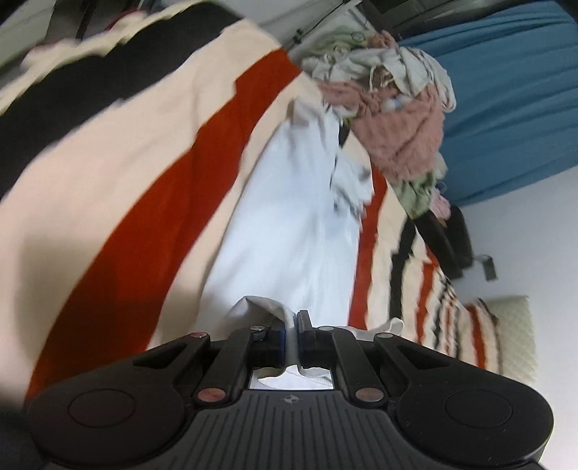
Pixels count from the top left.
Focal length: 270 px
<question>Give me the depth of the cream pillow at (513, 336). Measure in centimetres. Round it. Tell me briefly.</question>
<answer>Relative to the camera, the cream pillow at (513, 336) sits at a depth of 111 centimetres.</answer>
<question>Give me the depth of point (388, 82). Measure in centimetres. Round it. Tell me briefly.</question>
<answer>Relative to the camera, point (388, 82) sits at a depth of 99 centimetres.</answer>
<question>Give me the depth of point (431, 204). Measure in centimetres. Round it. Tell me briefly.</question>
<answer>Relative to the camera, point (431, 204) sits at a depth of 145 centimetres.</answer>
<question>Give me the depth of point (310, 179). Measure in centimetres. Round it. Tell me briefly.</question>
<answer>Relative to the camera, point (310, 179) sits at a depth of 44 centimetres.</answer>
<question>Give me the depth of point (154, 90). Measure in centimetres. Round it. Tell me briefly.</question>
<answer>Relative to the camera, point (154, 90) sits at a depth of 26 centimetres.</answer>
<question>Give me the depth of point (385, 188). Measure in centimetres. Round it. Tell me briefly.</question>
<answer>Relative to the camera, point (385, 188) sits at a depth of 74 centimetres.</answer>
